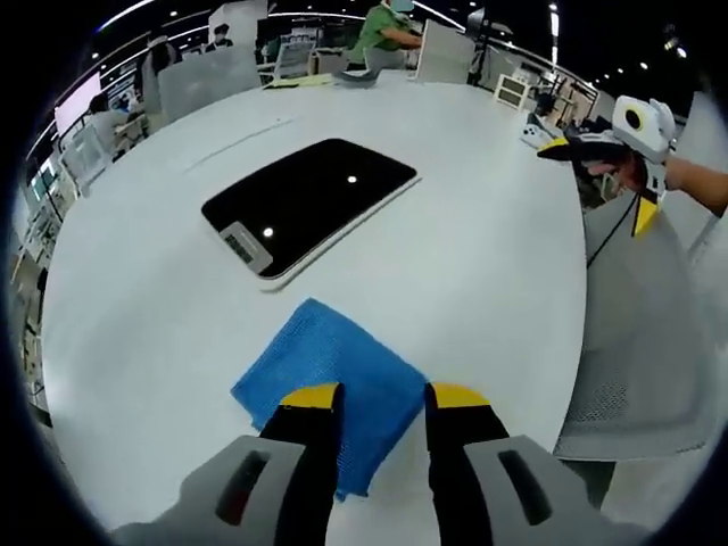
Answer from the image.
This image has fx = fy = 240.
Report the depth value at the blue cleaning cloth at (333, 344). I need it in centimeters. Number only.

14.5

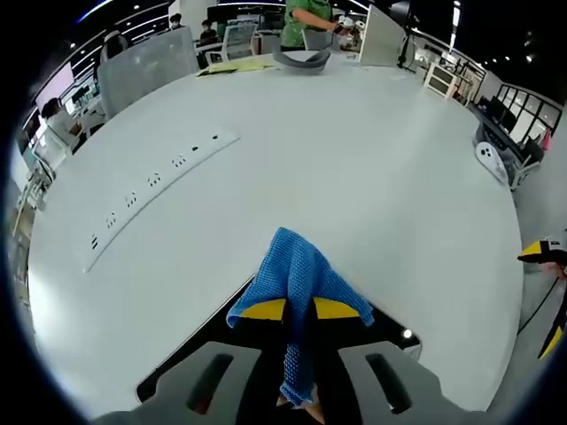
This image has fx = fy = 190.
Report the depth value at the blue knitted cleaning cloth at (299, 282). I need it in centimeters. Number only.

11.2

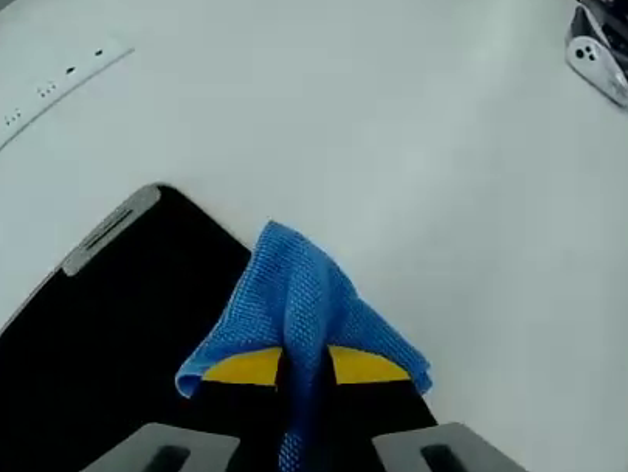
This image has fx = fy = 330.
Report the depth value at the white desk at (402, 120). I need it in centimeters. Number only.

21.8

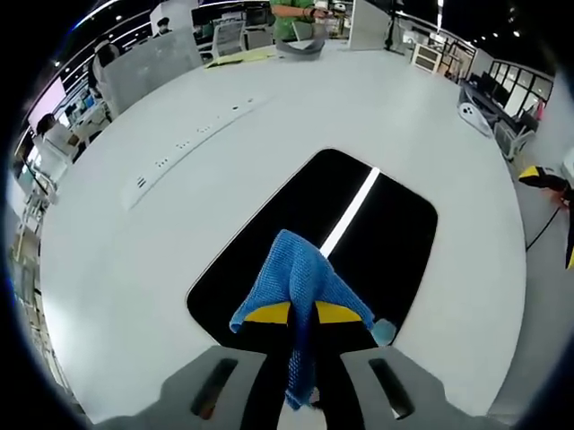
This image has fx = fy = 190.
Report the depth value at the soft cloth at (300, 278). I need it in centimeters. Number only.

11.1

